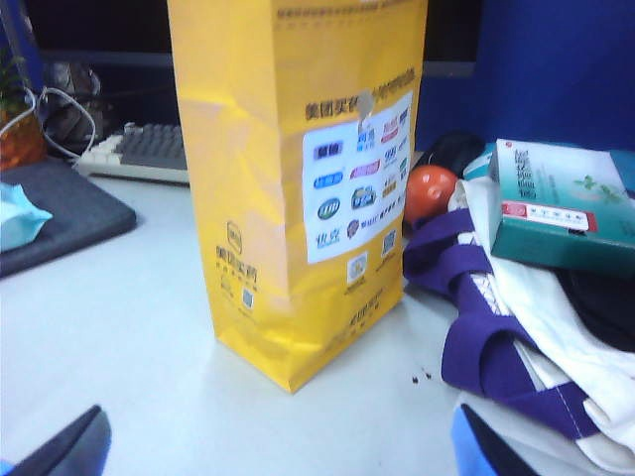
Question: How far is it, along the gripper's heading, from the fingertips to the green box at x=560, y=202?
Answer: About 27.2 centimeters, forward only.

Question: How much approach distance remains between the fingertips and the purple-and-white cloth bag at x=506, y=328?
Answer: Approximately 16.2 centimeters.

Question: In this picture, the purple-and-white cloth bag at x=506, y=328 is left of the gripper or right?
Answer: I'd say right.

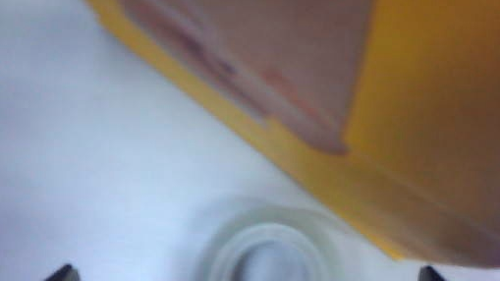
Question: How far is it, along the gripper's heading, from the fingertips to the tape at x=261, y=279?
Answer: About 3.7 centimeters, forward only.

